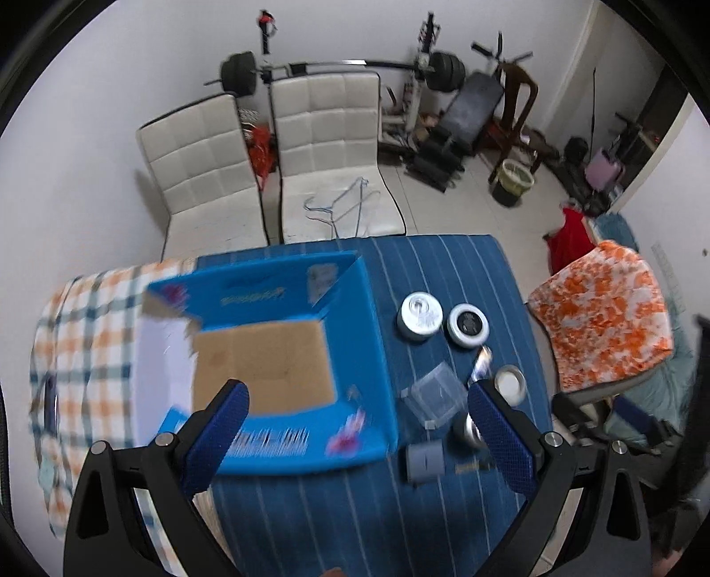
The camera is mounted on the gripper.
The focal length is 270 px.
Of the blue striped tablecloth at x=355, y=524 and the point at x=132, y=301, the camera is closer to the blue striped tablecloth at x=355, y=524.
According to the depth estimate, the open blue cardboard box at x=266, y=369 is 398 millimetres from the camera.
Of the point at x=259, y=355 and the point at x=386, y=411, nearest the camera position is the point at x=386, y=411.
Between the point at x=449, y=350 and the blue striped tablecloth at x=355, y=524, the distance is 322 millimetres.
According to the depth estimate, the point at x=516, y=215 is 1609 millimetres from the camera.
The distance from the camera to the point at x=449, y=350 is 431 millimetres.
